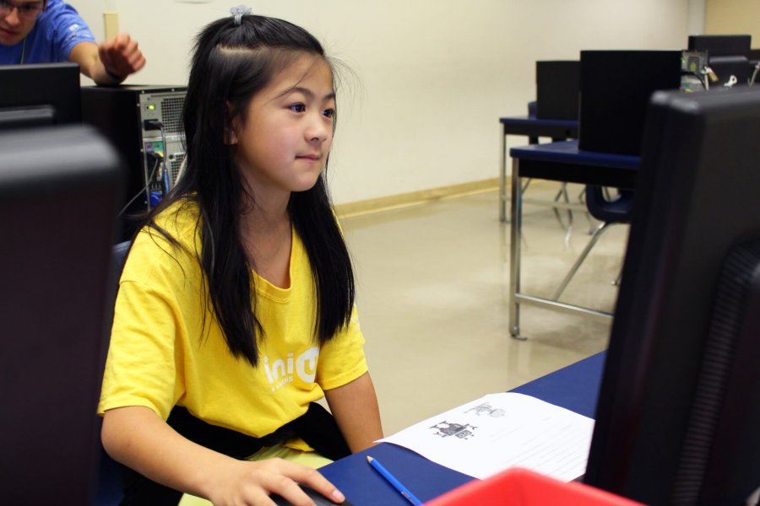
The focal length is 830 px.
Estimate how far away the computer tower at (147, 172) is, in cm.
175.0
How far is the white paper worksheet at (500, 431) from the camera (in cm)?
90.7
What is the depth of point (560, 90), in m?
4.461
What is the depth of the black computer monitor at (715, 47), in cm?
352.8
